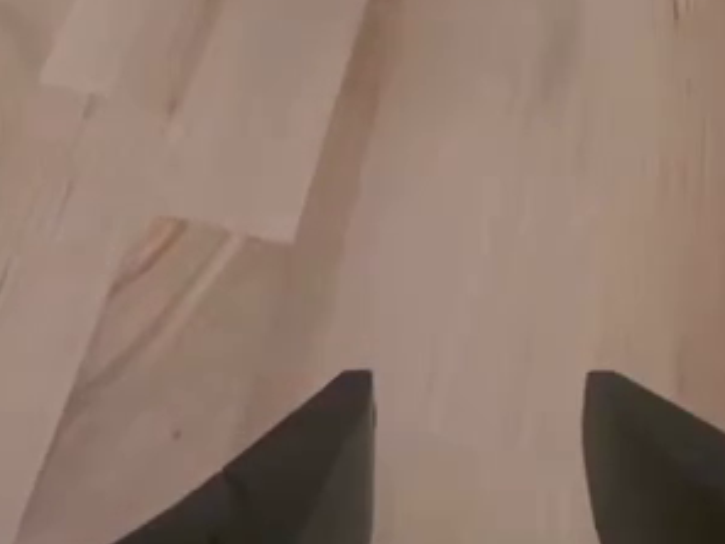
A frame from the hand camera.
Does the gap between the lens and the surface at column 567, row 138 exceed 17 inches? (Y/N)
N.

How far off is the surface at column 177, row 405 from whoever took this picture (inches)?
Approximately 8.7 inches.

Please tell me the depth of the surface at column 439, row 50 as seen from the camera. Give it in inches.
Approximately 10.5 inches.

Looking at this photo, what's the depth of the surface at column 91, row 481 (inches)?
Roughly 8.3 inches.

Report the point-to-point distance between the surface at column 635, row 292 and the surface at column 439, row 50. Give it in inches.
Roughly 4.1 inches.

